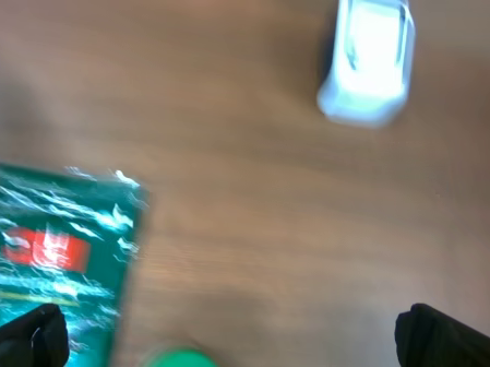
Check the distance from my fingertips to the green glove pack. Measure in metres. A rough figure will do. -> 0.28
